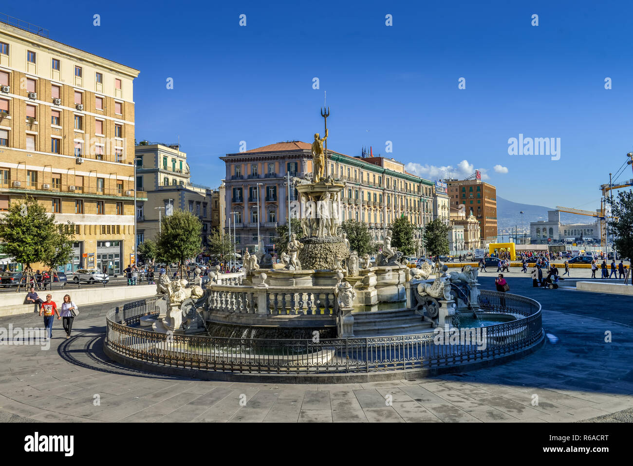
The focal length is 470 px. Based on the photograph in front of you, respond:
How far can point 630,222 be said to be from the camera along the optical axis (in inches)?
1008

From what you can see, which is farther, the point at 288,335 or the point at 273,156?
the point at 273,156

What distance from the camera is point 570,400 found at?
27.2 feet

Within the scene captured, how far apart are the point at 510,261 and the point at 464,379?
54216mm

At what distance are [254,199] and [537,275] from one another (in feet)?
145

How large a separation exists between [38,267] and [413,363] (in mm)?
37458

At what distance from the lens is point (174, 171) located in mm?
71750

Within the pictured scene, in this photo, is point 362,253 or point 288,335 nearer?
point 288,335

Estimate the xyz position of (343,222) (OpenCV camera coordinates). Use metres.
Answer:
(3.05, -1.17, 53.56)

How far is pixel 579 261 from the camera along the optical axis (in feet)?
171

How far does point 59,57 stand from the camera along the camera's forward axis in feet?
133

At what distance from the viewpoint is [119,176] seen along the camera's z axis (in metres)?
45.4

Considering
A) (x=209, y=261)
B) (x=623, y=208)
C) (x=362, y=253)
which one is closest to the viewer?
(x=623, y=208)

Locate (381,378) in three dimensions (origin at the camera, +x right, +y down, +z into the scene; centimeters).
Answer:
(136, 302, 968)

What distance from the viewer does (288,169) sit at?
65.9 metres

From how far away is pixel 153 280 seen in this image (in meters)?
34.1

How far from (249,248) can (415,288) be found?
179ft

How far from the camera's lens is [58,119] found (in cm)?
4066

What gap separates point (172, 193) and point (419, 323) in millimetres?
60703

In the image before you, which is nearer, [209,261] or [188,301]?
[188,301]

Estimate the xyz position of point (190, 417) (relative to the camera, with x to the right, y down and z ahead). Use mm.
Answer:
(-2090, 3053, 7715)

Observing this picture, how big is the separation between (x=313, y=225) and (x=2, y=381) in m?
11.4
